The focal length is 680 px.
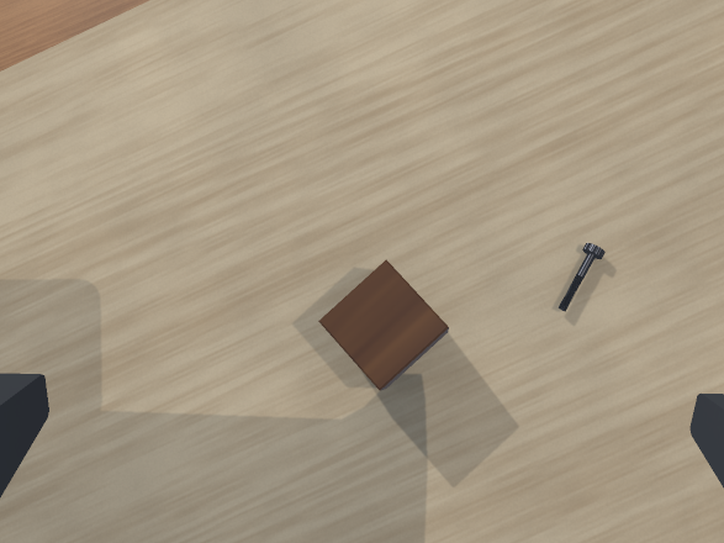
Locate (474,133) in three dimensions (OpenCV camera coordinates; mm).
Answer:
(42, -51, 252)

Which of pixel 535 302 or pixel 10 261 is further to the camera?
pixel 10 261

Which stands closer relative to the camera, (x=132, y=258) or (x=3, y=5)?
(x=132, y=258)

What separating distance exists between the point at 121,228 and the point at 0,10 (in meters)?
0.111

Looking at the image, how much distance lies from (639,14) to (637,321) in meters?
0.114

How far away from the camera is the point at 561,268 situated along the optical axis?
24.1 cm

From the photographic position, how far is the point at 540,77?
0.252 meters

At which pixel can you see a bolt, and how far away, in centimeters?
(582,272), 23.5 centimeters

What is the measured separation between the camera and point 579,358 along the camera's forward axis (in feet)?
0.775

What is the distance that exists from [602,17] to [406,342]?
0.473ft

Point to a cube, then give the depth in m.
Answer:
[384,326], 0.216 m

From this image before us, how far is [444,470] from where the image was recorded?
23.6 cm

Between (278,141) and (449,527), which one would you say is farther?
(278,141)

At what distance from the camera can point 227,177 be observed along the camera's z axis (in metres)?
0.260

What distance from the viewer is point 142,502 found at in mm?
246

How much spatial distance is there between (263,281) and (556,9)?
0.150 metres

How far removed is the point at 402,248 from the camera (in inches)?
9.78

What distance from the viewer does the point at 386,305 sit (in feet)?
0.710

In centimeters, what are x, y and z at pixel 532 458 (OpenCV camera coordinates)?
(5.8, 6.4, 23.3)
